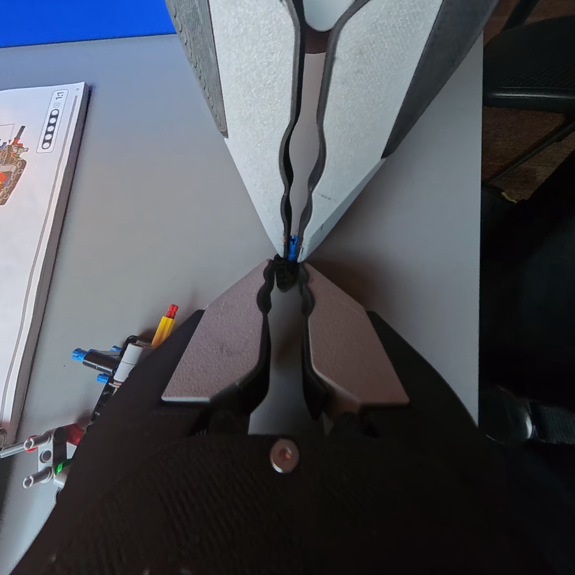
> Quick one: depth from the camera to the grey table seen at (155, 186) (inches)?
~7.0 in
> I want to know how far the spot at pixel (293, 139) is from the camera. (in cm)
~17.8 cm
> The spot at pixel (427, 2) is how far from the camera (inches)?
~2.5 in
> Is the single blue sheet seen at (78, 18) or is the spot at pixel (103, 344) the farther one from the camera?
the single blue sheet seen at (78, 18)
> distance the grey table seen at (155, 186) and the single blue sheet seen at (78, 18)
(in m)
~0.175 m
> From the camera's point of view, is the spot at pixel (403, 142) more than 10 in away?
no
